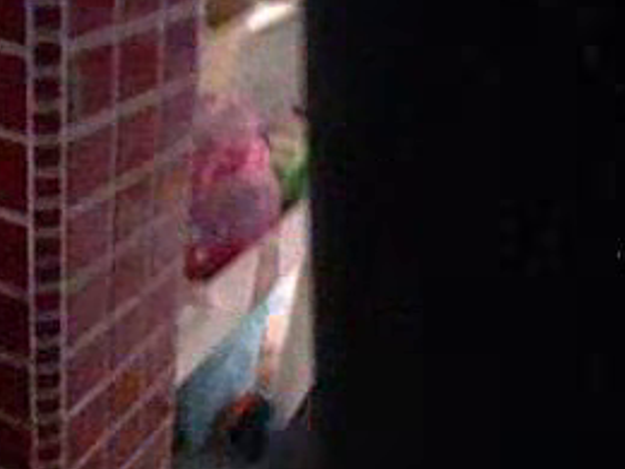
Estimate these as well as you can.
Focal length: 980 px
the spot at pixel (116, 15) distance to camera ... 0.573 m
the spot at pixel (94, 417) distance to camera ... 0.686 m
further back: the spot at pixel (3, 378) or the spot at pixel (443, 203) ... the spot at pixel (3, 378)
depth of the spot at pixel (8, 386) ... 0.634 m
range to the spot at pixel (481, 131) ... 0.056 m
